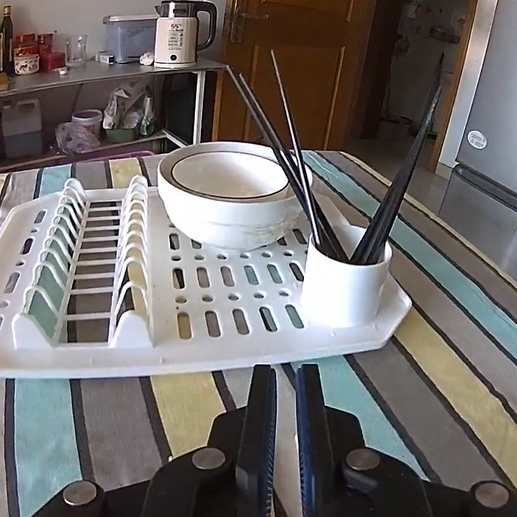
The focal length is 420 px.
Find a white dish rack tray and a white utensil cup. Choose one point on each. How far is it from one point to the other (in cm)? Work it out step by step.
White dish rack tray: pixel (85, 285), depth ≈ 34.0 cm
White utensil cup: pixel (342, 294), depth ≈ 32.2 cm
Offset across the image ≈ 22.2 cm
Depth offset = 34.0 − 32.2 = 1.8 cm
Total distance = √(offset across the image² + depth offset²) = √(22.2² + 1.8²) = 22.3 cm
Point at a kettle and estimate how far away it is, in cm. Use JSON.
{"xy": [176, 28], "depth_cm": 116.1}
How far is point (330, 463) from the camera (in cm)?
7.9
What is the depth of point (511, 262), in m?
1.016
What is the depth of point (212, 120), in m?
1.580
